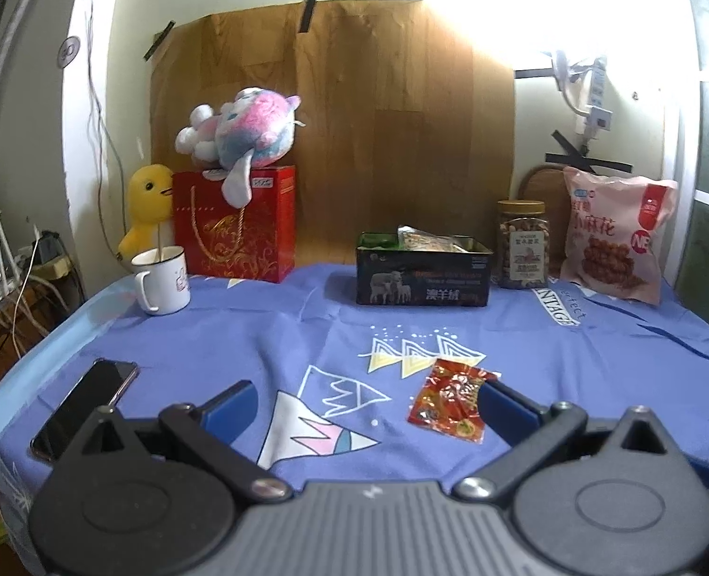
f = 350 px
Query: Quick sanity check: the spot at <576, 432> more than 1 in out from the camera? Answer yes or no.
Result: Yes
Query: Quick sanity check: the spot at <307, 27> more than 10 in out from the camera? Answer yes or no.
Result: Yes
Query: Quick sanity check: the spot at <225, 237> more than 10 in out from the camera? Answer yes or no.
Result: Yes
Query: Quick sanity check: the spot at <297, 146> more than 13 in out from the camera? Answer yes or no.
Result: Yes
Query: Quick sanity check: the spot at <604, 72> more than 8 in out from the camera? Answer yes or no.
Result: Yes
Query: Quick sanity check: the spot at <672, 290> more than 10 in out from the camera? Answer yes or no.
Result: Yes
